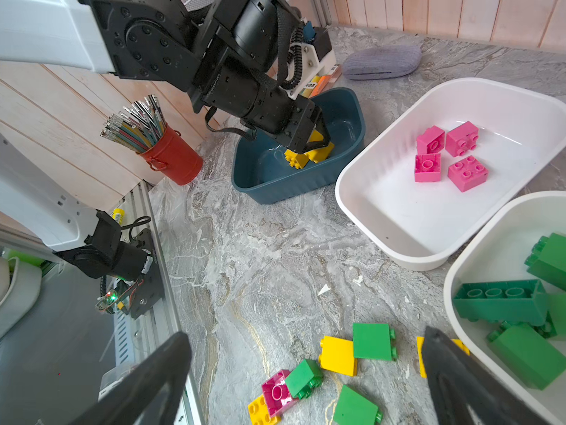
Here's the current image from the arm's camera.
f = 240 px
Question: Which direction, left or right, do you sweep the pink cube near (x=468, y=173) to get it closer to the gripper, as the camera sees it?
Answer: Left.

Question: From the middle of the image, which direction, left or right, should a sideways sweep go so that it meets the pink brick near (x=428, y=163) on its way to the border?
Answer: Right.

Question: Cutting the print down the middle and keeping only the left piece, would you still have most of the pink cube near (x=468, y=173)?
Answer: No.

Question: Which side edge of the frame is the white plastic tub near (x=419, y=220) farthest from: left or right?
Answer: Left.

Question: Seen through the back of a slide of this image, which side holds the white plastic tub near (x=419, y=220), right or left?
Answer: Left.

